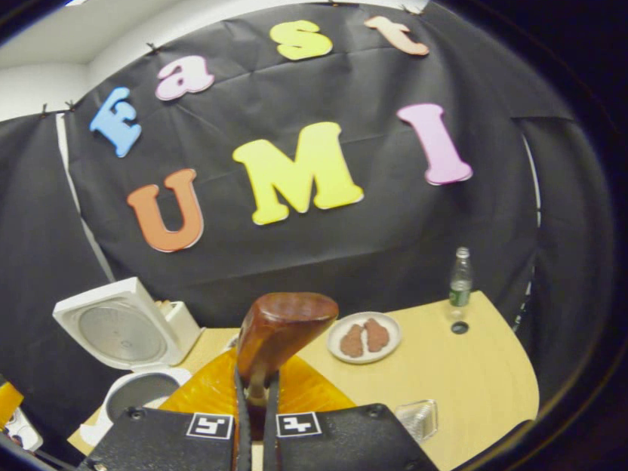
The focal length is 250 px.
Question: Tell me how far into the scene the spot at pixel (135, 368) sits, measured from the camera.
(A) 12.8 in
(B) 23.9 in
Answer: A

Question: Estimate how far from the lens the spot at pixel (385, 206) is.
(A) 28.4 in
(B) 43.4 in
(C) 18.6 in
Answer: A

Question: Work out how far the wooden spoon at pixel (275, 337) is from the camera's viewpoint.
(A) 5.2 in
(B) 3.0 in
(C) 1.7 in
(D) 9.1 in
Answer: B

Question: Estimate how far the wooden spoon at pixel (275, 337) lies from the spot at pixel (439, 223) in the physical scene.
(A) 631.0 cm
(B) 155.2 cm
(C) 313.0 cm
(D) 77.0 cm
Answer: D

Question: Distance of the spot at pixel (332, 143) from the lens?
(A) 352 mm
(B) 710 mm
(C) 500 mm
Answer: B

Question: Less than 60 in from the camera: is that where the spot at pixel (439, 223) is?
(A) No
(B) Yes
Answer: B

